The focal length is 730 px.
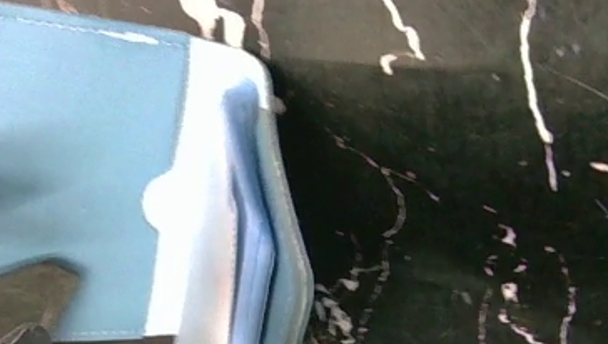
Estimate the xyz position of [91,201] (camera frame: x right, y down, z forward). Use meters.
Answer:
(-0.063, 0.008, 0.208)

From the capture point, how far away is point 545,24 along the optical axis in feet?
0.478

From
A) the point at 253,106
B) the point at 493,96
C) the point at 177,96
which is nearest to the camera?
the point at 493,96

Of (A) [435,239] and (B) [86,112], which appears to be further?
(B) [86,112]

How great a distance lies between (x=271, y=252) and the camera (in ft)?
0.469

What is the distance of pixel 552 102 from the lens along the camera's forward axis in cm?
14.9

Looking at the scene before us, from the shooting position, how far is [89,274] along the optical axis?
0.216 meters

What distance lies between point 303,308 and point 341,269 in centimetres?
5.7

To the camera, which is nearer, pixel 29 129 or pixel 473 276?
pixel 473 276

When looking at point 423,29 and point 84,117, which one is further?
point 84,117

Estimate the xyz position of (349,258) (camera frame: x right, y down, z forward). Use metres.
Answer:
(0.012, 0.023, 0.194)

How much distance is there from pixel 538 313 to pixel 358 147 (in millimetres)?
56

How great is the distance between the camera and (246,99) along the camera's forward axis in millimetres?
181

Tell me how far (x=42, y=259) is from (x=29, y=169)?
0.095ft

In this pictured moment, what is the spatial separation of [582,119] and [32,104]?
0.436 feet

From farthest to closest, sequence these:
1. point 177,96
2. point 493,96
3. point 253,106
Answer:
point 177,96, point 253,106, point 493,96

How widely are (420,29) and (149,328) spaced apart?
13.0 centimetres

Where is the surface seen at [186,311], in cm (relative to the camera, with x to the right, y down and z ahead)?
(-3.8, 4.5, 22.7)

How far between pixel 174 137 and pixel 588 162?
0.366ft

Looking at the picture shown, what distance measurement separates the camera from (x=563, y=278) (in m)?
0.160

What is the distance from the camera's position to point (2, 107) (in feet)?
0.614

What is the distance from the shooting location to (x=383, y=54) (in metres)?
0.168

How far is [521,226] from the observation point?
0.162 meters
